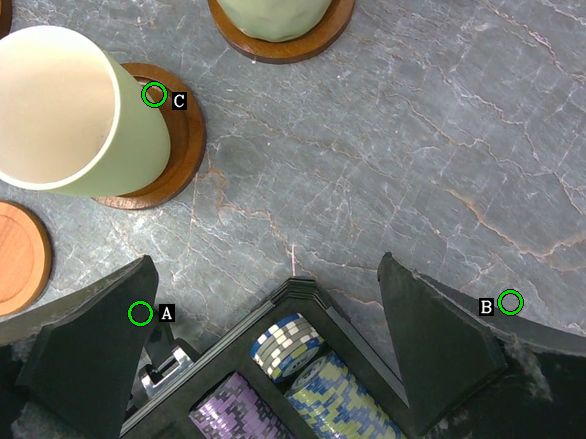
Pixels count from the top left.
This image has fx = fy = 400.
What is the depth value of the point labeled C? about 28.7 cm
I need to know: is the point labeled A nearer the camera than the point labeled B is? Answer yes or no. yes
